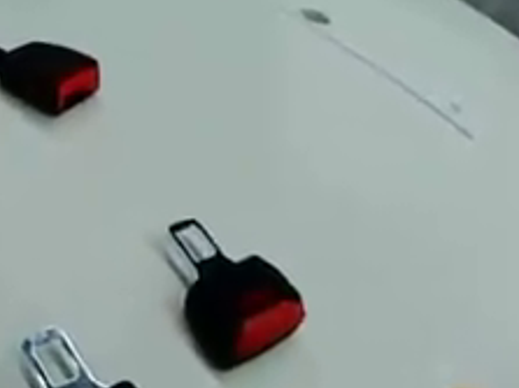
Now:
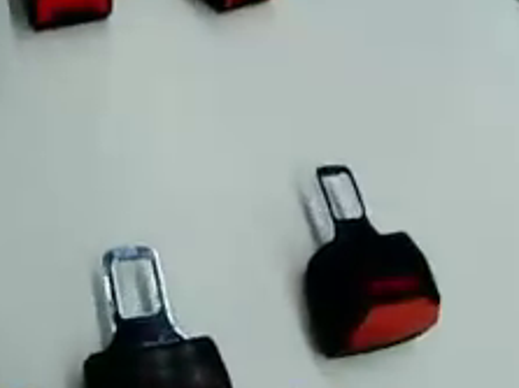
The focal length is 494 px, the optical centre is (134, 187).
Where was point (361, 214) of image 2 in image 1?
[216, 252]
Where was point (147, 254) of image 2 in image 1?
[56, 334]
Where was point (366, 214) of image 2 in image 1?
[220, 251]
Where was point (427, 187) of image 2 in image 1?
[266, 212]
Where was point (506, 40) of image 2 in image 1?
[313, 63]
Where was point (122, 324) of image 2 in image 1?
out of view
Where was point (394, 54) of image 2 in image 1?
[212, 110]
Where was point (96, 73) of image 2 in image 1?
out of view
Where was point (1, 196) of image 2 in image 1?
out of view
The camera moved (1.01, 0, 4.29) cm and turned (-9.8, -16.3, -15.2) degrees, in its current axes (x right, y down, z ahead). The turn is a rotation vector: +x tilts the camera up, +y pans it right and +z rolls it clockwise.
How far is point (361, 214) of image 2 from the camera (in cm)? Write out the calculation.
Same point in image 1: (216, 252)
Lens distortion: too large to triangulate
Depth by eye ~ 20.9 cm
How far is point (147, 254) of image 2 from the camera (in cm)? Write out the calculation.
Same point in image 1: (56, 334)
Lens distortion: too large to triangulate
Depth by eye ~ 20.0 cm
